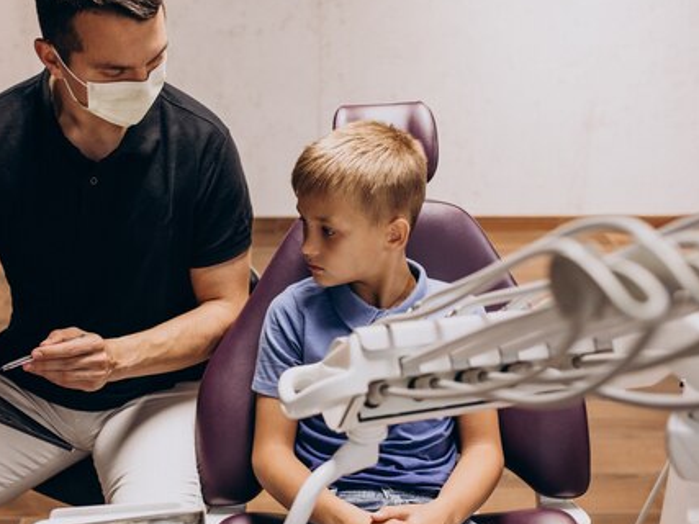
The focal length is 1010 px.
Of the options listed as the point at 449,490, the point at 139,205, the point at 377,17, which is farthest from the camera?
the point at 377,17

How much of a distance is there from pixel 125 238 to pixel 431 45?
2494 mm

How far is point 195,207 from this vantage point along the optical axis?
5.53 ft

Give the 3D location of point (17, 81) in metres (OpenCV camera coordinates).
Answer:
(-1.27, -0.69, 3.81)

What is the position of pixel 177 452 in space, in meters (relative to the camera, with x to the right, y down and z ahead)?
(-0.27, 0.30, 1.59)

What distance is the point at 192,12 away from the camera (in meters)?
3.79

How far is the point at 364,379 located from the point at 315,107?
327 cm

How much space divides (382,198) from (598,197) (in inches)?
116

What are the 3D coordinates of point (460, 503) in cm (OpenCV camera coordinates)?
(15, 33, 138)

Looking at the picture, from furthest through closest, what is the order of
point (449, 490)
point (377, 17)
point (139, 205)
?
point (377, 17) > point (139, 205) > point (449, 490)

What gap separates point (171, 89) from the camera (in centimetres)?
175

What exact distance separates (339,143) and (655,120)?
9.73ft

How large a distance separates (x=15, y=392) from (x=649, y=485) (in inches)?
62.0

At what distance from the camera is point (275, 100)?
3937 millimetres

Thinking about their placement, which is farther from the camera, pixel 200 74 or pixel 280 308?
pixel 200 74

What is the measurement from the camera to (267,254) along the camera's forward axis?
3.85 m

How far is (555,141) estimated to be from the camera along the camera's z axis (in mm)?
4081

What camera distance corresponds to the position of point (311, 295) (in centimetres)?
150

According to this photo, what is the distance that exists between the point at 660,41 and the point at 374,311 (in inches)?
114

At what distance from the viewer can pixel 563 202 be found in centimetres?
417

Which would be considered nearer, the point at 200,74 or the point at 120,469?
the point at 120,469

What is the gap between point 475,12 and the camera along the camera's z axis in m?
3.89

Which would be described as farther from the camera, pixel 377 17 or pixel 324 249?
pixel 377 17
